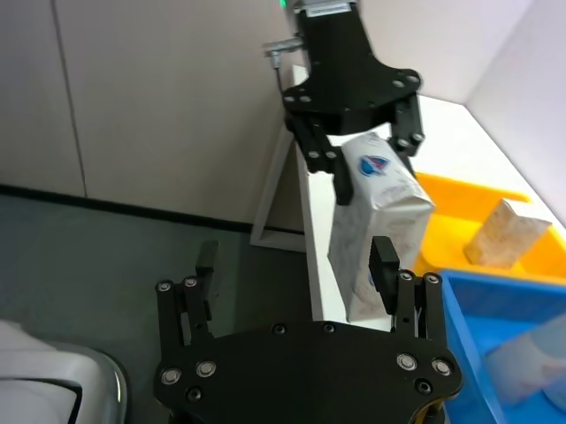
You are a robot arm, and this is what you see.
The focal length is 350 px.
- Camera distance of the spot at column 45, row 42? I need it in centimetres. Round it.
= 87
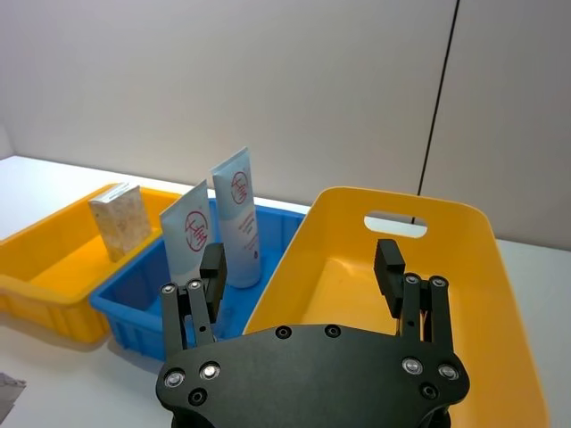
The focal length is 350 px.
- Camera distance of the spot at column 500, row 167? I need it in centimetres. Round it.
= 54
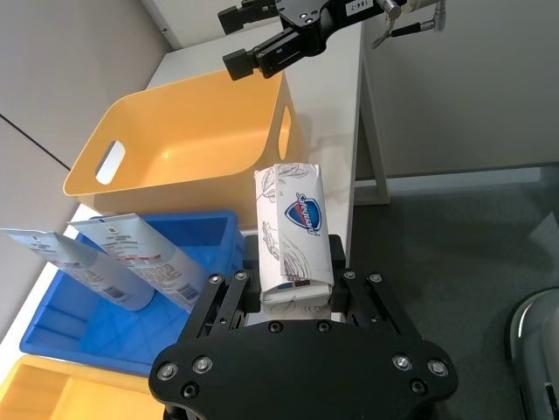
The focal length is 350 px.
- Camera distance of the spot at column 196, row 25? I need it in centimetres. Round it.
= 93
